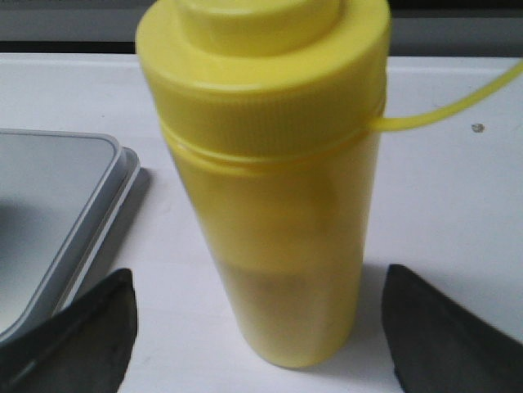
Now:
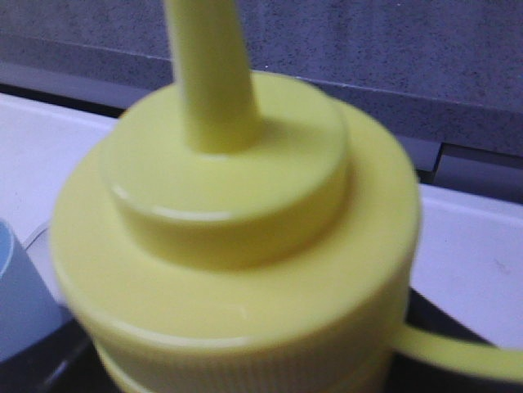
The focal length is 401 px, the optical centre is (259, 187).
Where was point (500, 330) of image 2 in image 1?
[447, 159]
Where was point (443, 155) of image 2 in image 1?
hidden
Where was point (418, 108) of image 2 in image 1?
out of view
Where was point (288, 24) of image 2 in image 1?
out of view
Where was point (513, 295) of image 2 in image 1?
[455, 129]
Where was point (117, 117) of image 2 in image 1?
[26, 53]
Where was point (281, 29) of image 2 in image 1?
out of view
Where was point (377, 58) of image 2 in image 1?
out of view
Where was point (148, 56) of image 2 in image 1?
out of view
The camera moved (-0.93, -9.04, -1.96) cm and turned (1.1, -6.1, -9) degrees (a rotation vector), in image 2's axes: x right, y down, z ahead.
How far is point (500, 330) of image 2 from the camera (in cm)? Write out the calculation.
Same point in image 1: (447, 159)
Lens distortion: small
Without the rotation = (447, 159) rotated by (-1.1, 6.1, 9) degrees = (503, 200)
Parallax in y = 200 − 330 = -130 px
Pixels from centre = 200 − 187 = 13 px
Depth = (focal length × move down − pixels from centre × move ahead) / parallax = (401 × (-9.04) − 13 × (-1.96)) / (-130) = (-3625.04 − (-25.48)) / (-130) = -3599.56 / (-130) = 27.7 cm
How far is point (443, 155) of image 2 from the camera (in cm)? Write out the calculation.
Same point in image 1: hidden, so can't triangulate
Estimated depth ≈ 36.4 cm
